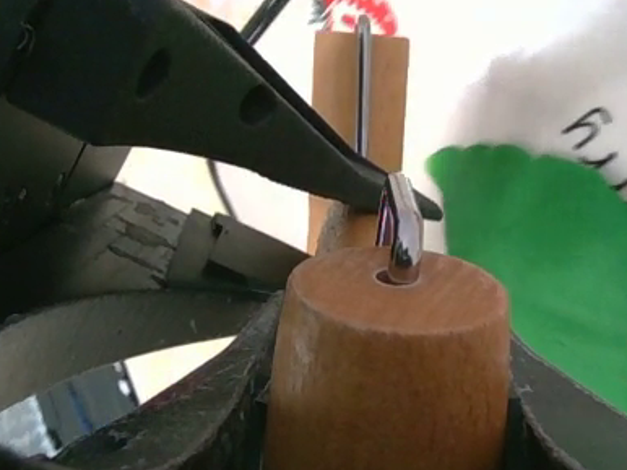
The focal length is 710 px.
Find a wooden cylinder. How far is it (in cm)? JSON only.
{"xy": [392, 350], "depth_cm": 7.6}
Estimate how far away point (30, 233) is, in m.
0.127
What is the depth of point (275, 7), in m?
0.315
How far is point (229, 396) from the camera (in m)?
0.088
